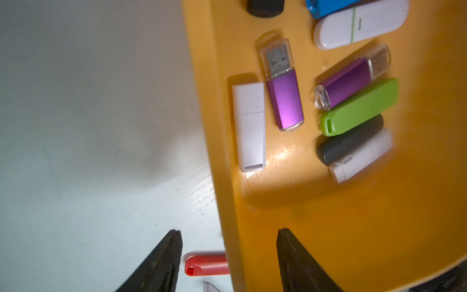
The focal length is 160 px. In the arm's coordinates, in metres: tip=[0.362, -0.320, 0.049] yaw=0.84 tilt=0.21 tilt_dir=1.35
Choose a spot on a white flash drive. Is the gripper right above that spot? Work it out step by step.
White flash drive: at (250, 126)
Where the gripper would land: (232, 236)
Error right in the image ≈ 0.017 m
Error up in the image ≈ 0.053 m
Image right, in the arm's axes = (cos(yaw), sin(yaw)) = (cos(0.84), sin(0.84)) = (0.667, 0.745)
Image up, in the arm's axes = (-sin(yaw), cos(yaw)) = (-0.745, 0.667)
Move = error right * image right + error up * image up = 0.017 * (0.667, 0.745) + 0.053 * (-0.745, 0.667) = (-0.028, 0.048) m
Target = tip + move = (0.362, -0.320) + (-0.028, 0.048) = (0.334, -0.272) m
Length of the move = sqrt((-0.028)^2 + 0.048^2) = 0.056 m
Lined up (within 0.02 m)? 0.056 >= 0.02, so no
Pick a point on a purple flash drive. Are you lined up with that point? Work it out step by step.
Purple flash drive: at (284, 98)
Where the gripper would land: (232, 236)
Error right in the image ≈ 0.037 m
Error up in the image ≈ 0.069 m
Image right, in the arm's axes = (cos(yaw), sin(yaw)) = (cos(0.84), sin(0.84)) = (0.667, 0.745)
Image up, in the arm's axes = (-sin(yaw), cos(yaw)) = (-0.745, 0.667)
Move = error right * image right + error up * image up = 0.037 * (0.667, 0.745) + 0.069 * (-0.745, 0.667) = (-0.027, 0.074) m
Target = tip + move = (0.362, -0.320) + (-0.027, 0.074) = (0.335, -0.246) m
Length of the move = sqrt((-0.027)^2 + 0.074^2) = 0.079 m
Lined up (within 0.02 m)? 0.079 >= 0.02, so no
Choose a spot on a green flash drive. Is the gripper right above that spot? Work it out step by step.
Green flash drive: at (359, 106)
Where the gripper would land: (232, 236)
Error right in the image ≈ 0.092 m
Error up in the image ≈ 0.064 m
Image right, in the arm's axes = (cos(yaw), sin(yaw)) = (cos(0.84), sin(0.84)) = (0.667, 0.745)
Image up, in the arm's axes = (-sin(yaw), cos(yaw)) = (-0.745, 0.667)
Move = error right * image right + error up * image up = 0.092 * (0.667, 0.745) + 0.064 * (-0.745, 0.667) = (0.014, 0.111) m
Target = tip + move = (0.362, -0.320) + (0.014, 0.111) = (0.376, -0.209) m
Length of the move = sqrt(0.014^2 + 0.111^2) = 0.112 m
Lined up (within 0.02 m)? 0.112 >= 0.02, so no
